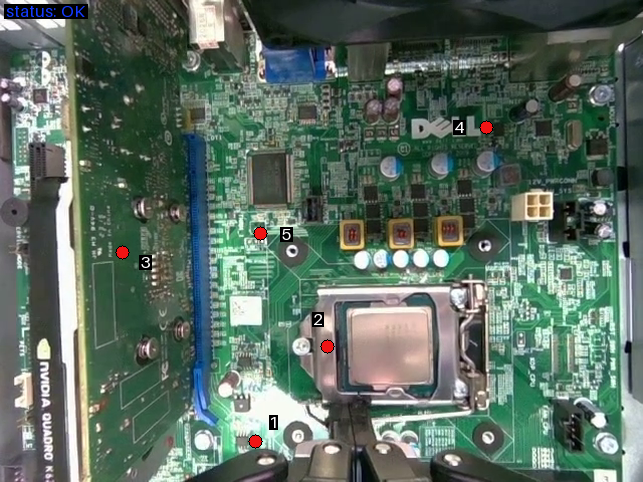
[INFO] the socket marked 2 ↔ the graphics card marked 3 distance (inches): 3.3
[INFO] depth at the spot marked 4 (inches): 6.0
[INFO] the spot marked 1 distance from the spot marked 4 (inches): 6.1
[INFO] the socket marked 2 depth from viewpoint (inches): 6.1
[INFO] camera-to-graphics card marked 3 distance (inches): 4.2
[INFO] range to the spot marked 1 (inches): 6.4
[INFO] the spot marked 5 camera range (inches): 6.3
